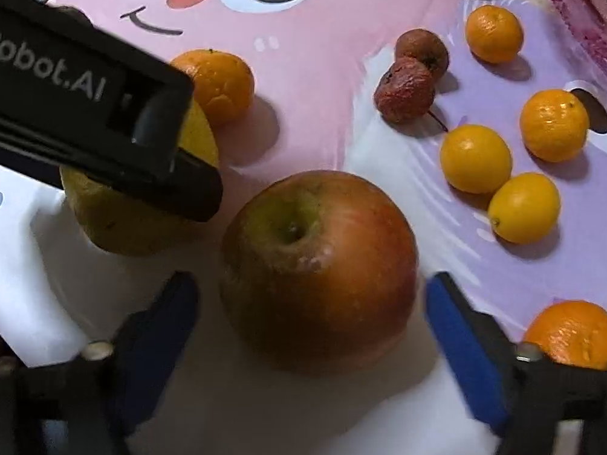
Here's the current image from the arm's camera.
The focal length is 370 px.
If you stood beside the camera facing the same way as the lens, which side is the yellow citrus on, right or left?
left
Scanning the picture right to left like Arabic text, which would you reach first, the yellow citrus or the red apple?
the red apple
